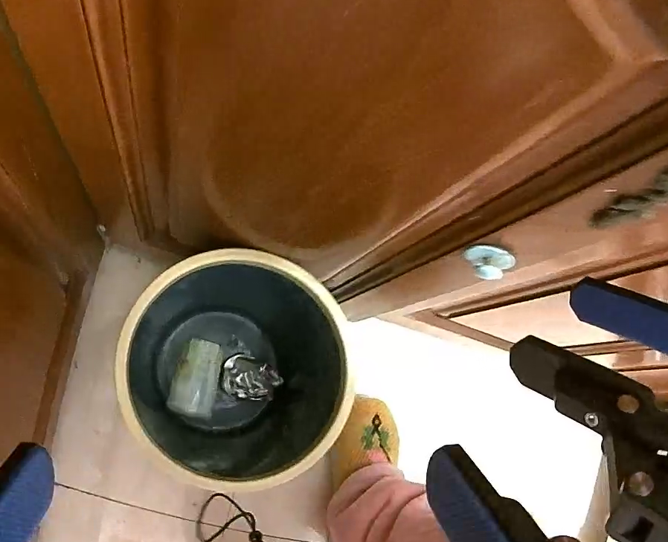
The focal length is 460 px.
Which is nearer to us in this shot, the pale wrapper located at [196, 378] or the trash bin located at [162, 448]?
The trash bin.
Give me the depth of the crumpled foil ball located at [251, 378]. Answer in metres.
Approximately 0.606 metres.
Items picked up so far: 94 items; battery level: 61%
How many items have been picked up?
94 items
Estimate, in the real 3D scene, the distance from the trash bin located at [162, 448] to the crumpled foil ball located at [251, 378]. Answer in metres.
Approximately 0.216 metres.
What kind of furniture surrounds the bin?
Brown wooden cabinets
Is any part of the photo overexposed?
Yes, a floor area at right
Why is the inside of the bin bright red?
The inside of the bin is actually dark, not bright red.
